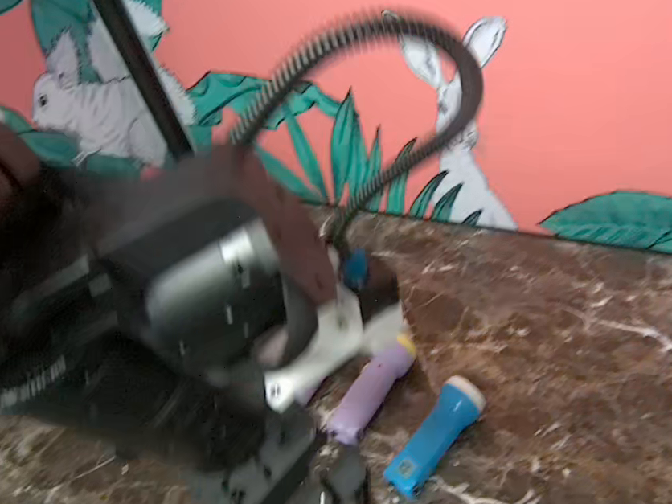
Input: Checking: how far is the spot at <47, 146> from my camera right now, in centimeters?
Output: Roughly 91.4 centimeters.
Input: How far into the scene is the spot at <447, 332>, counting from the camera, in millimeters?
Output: About 659 millimeters.
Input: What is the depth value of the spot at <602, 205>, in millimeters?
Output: It's 695 millimeters away.
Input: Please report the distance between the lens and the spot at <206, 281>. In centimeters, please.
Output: Somewhere near 20.6 centimeters.
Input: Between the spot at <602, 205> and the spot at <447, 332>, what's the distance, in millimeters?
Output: roughly 283 millimeters
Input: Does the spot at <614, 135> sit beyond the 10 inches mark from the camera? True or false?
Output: True.
